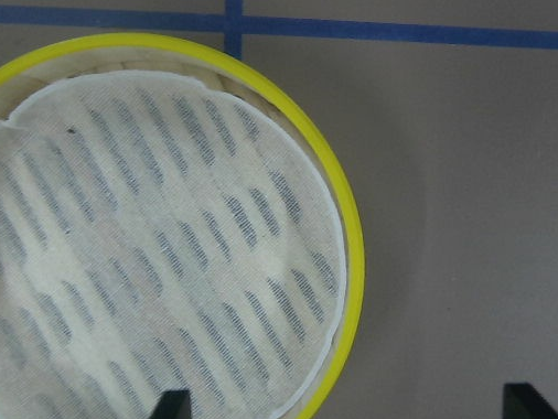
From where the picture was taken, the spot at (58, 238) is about 28.3 centimetres away.
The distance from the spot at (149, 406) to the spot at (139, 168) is 13.2 centimetres.
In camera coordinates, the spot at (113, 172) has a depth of 27.8 centimetres.
